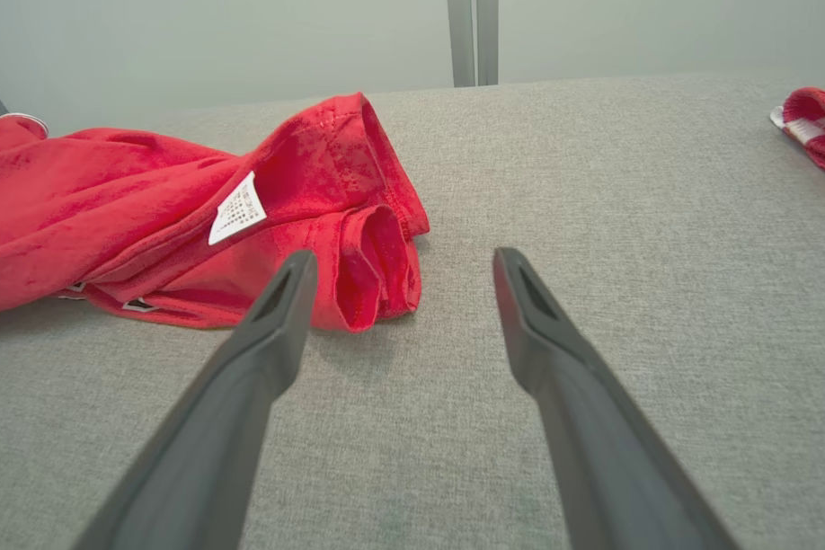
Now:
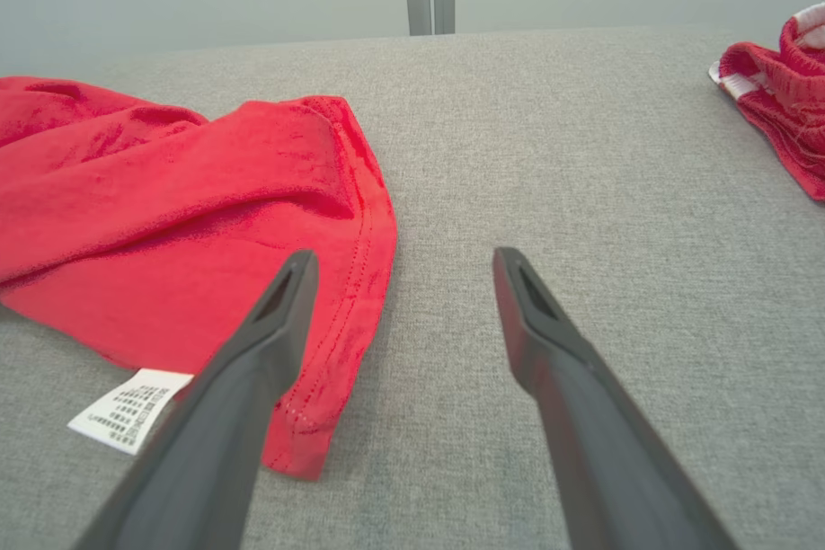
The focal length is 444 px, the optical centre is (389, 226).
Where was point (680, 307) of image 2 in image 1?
[770, 359]
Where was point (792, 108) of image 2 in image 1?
out of view
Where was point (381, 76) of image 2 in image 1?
[437, 126]
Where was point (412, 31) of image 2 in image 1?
[458, 85]
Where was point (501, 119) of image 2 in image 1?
[562, 167]
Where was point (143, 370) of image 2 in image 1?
hidden
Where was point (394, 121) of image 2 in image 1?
[454, 169]
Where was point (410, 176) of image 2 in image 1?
[474, 223]
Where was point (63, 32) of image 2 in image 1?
[130, 88]
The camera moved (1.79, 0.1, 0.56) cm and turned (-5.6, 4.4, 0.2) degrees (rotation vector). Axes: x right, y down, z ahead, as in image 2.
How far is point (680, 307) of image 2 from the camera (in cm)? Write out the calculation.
Same point in image 1: (770, 359)
Lens distortion: too large to triangulate
Estimated depth ≈ 18.9 cm
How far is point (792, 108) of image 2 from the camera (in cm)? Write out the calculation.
Same point in image 1: out of view, so can't triangulate
Estimated depth ≈ 22.9 cm
